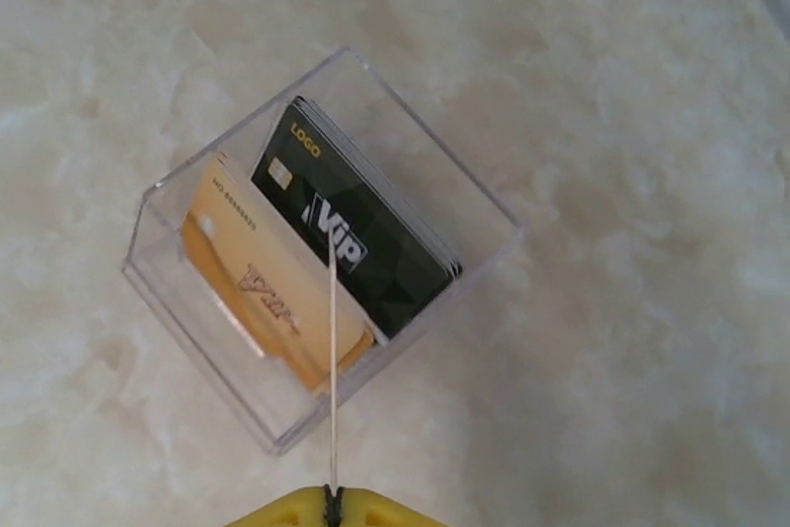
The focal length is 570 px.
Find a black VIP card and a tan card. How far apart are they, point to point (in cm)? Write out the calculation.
Black VIP card: pixel (361, 238), depth ≈ 20.9 cm
Tan card: pixel (258, 295), depth ≈ 21.9 cm
Gap across the image ≈ 4.5 cm
Depth gap = 21.9 - 20.9 = 1.0 cm
Straight-line distance = sqrt(gap across the image^2 + depth gap^2) = sqrt(4.5^2 + 1.0^2) = 4.6 cm
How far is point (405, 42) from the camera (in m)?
0.309
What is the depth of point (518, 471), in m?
0.242
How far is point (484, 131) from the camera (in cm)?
29.8
